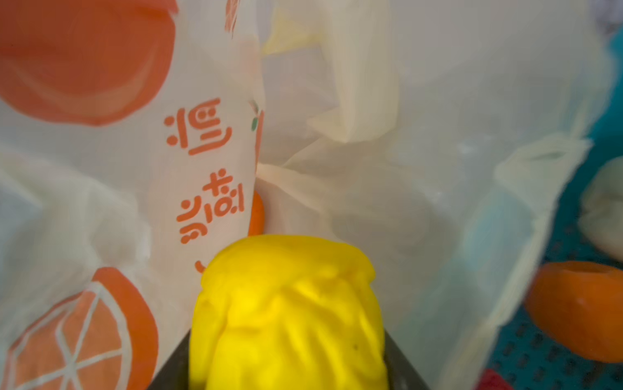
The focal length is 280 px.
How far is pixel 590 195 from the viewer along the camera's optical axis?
0.198 meters

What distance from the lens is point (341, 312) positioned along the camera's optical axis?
0.071 m

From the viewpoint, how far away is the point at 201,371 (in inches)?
2.56

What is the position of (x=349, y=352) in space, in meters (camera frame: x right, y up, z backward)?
(0.008, -0.033, -0.067)

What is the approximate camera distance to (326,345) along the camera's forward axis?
0.066 metres

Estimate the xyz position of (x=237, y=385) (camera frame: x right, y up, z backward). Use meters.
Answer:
(-0.016, -0.038, -0.061)

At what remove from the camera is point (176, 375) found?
0.063m

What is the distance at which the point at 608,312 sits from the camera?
15.7cm

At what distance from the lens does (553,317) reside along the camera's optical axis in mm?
172

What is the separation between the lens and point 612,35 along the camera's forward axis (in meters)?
0.258

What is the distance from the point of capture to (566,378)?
0.194 m
